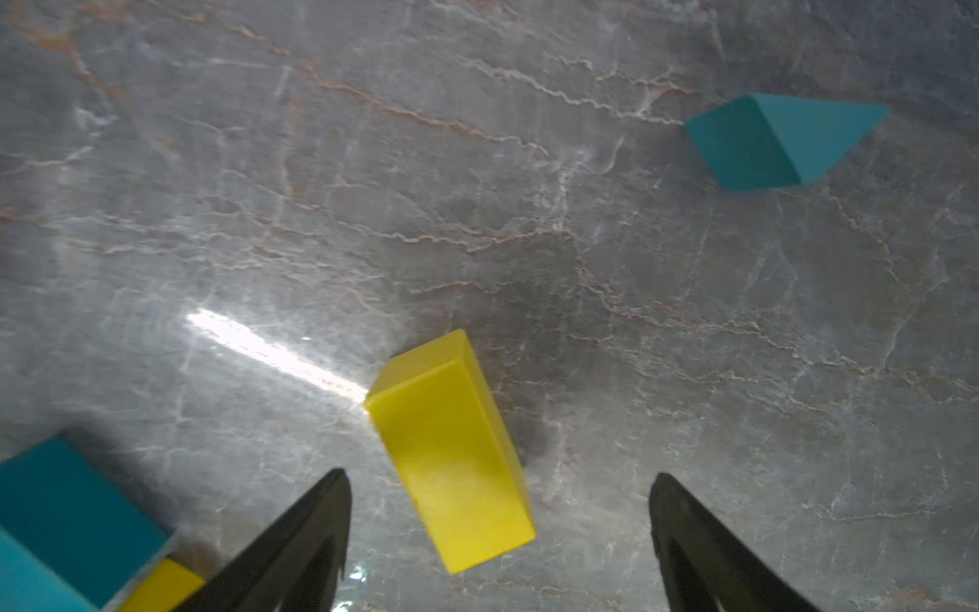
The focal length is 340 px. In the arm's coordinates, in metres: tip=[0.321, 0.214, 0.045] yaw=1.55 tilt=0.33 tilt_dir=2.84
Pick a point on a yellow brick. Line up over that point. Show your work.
Yellow brick: at (430, 404)
Where the gripper would land: (495, 481)
Offset right in the image ~ -0.018 m
Offset up in the image ~ 0.024 m
Image right, in the arm's axes = (cos(yaw), sin(yaw)) = (cos(1.55), sin(1.55)) = (0.021, 1.000)
Image up, in the arm's axes = (-sin(yaw), cos(yaw)) = (-1.000, 0.021)
Move = offset right * image right + offset up * image up = -0.018 * (0.021, 1.000) + 0.024 * (-1.000, 0.021) = (-0.024, -0.017) m
Target = tip + move = (0.321, 0.214) + (-0.024, -0.017) = (0.297, 0.197) m
Distance to move = sqrt((-0.024)**2 + (-0.017)**2) = 0.029 m
Lined up before the move (within 0.02 m)? 0.029 >= 0.02, so no
